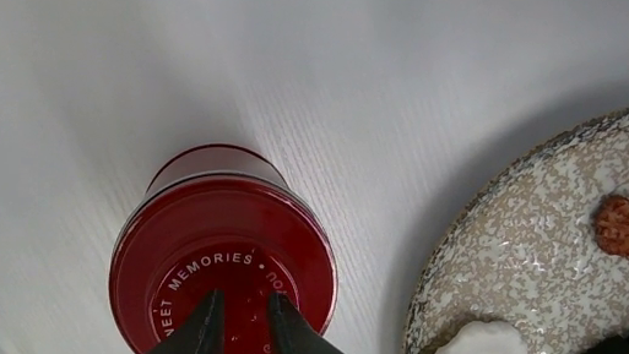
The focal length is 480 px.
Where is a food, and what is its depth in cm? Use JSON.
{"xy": [619, 218], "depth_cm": 27.2}
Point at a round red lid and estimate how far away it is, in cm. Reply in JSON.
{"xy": [236, 235], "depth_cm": 15.6}
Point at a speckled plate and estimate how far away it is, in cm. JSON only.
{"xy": [519, 260], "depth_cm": 28.5}
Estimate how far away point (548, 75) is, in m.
0.26
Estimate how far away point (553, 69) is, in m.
0.26
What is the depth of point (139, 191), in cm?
25.9
